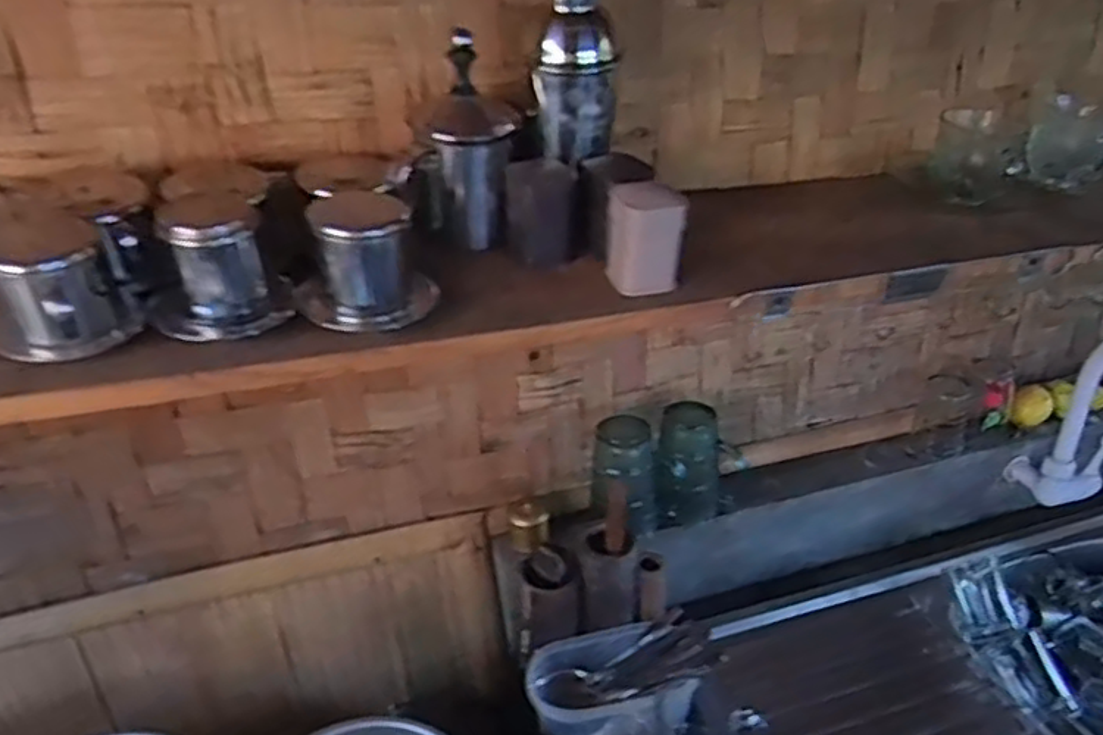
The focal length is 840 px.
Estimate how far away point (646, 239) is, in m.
0.64
